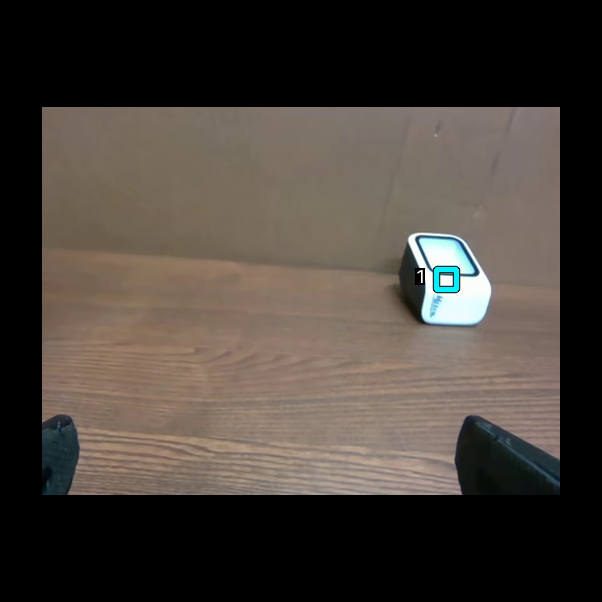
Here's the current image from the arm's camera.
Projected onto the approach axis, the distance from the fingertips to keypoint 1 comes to 36.2 cm.
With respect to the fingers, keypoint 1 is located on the right.
